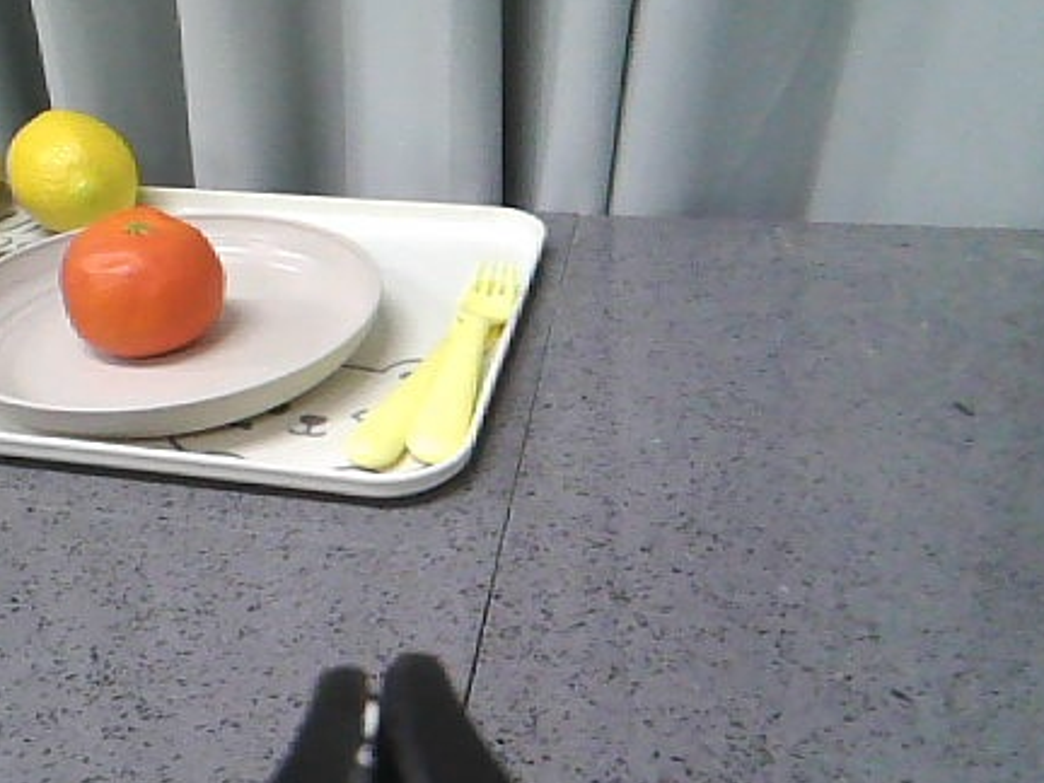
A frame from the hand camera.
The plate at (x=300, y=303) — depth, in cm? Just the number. 57.7
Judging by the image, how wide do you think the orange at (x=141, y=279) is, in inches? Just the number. 2.7
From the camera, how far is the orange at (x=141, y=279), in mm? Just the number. 503
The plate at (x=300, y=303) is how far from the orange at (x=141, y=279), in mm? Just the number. 97
